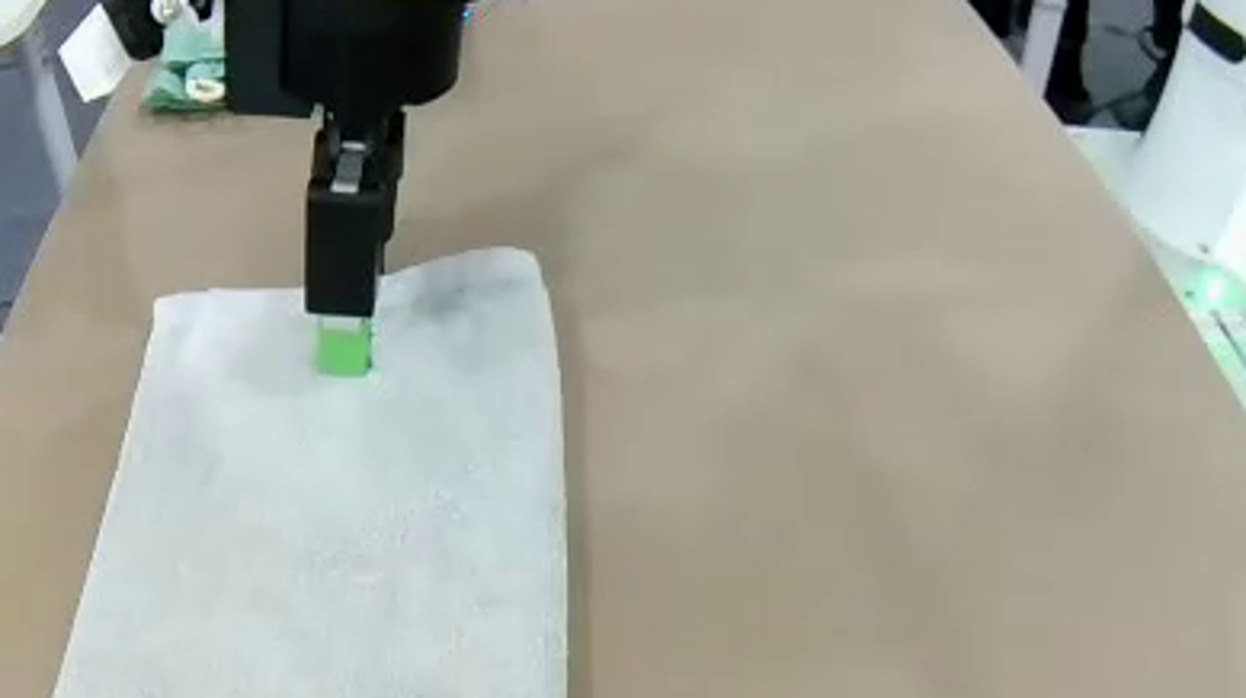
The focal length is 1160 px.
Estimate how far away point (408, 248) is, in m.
0.567
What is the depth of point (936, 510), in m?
0.438
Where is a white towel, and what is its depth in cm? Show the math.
Pixel: (321, 606)
Opposite edges: (76, 629), (565, 655)
Size in pixels = √((565 − 76)² + (655 − 629)²) = 490 px
Physical size ≈ 18.2 cm
Depth = focal length × physical size / size in pixels = 1160 × 18.2 / 490 = 43.1 cm
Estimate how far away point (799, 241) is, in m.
0.557
